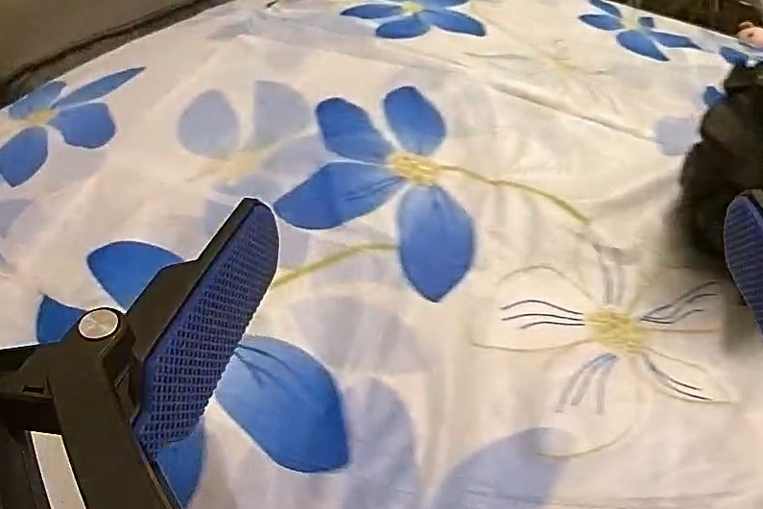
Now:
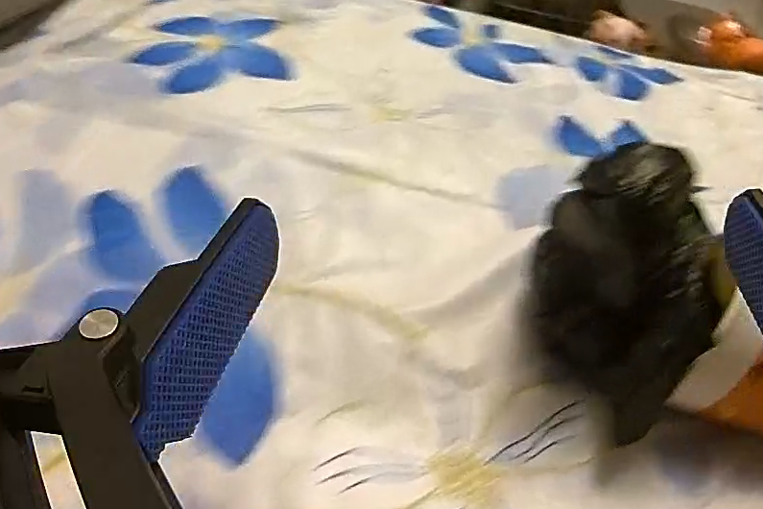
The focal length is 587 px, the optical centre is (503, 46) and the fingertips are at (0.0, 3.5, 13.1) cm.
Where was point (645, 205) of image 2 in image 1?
out of view
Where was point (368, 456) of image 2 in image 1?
[541, 305]
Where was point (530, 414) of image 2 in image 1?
[673, 288]
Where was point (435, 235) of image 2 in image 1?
[603, 153]
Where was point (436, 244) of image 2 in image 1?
[603, 159]
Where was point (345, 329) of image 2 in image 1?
[529, 212]
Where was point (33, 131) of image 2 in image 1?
[262, 55]
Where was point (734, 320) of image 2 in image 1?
out of view
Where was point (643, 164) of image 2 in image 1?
out of view
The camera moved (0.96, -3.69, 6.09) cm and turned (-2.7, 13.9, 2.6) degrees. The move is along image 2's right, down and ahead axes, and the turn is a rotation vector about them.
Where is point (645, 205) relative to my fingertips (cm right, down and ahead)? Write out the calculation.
In image 1: out of view, so can't triangulate
Estimated depth: about 15.4 cm
Right of the camera: about 3.9 cm
Down from the camera: about 4.4 cm
From the fingertips = (right, down, depth) - fingertips = (3.9, 4.4, 15.4) - (0.0, 3.5, 13.1) = (3.9, 0.9, 2.3) cm
Would the fingertips close on that exact spot? no
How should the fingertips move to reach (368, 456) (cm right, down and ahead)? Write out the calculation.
In image 1: (541, 305)
Lens distortion: too large to triangulate
Estimated depth: about 13.9 cm
Right of the camera: about -4.0 cm
Down from the camera: about 12.1 cm
From the fingertips = (right, down, depth) - fingertips = (-4.0, 12.1, 13.9) - (0.0, 3.5, 13.1) = (-4.0, 8.6, 0.8) cm
Would the fingertips close on that exact spot? no
